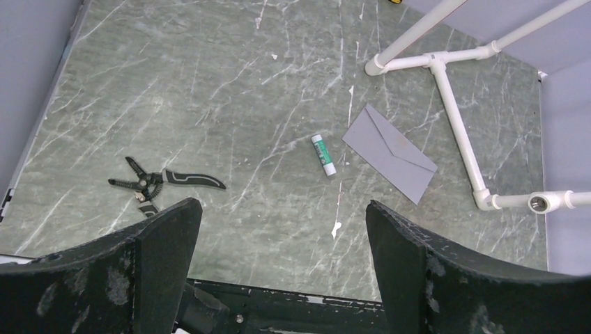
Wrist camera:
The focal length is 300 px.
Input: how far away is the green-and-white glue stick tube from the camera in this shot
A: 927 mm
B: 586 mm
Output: B
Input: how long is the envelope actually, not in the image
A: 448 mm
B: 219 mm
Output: B
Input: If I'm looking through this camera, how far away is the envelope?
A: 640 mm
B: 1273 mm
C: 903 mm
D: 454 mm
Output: A
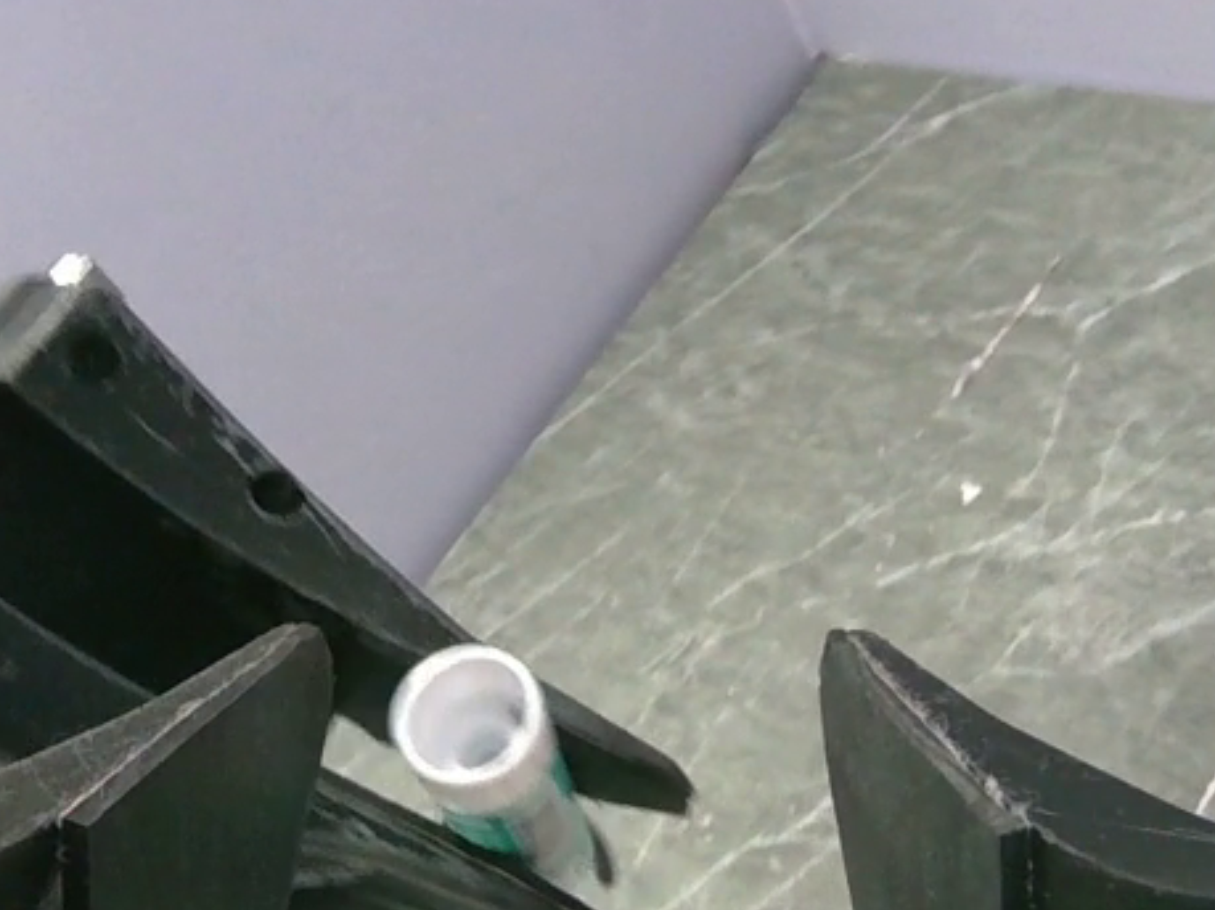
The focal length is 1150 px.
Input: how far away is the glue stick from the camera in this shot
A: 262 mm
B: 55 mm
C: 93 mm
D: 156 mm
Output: D
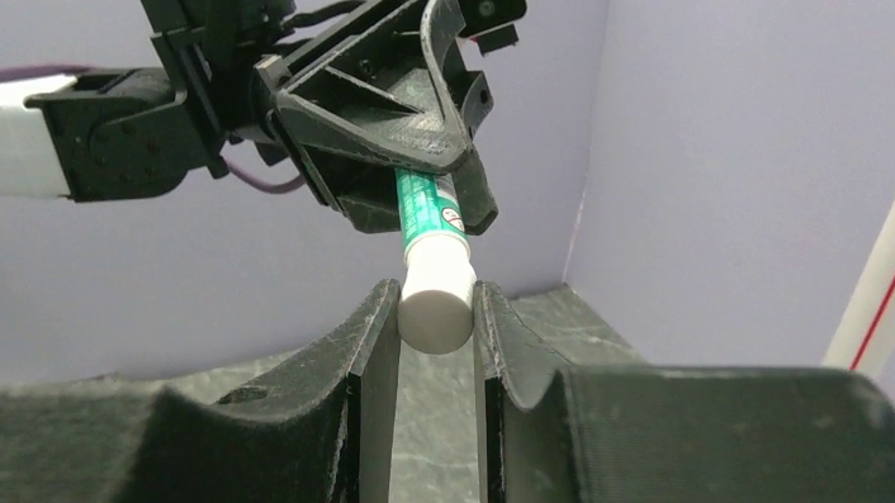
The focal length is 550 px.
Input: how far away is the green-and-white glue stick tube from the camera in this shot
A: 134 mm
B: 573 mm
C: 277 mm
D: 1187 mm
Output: A
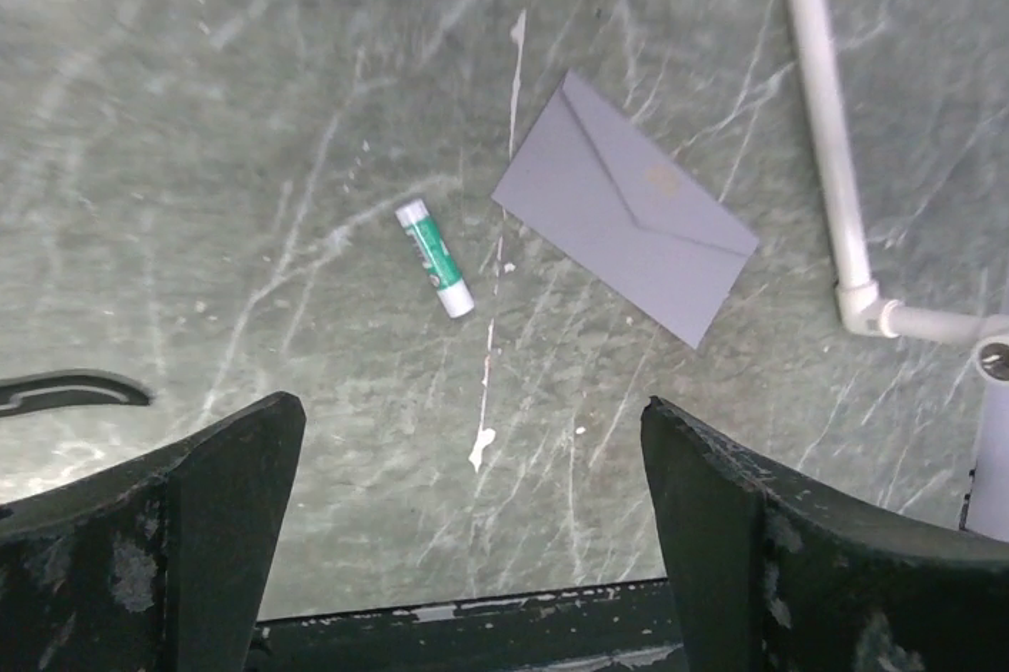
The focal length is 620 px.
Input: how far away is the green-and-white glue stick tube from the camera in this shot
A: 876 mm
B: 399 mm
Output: B
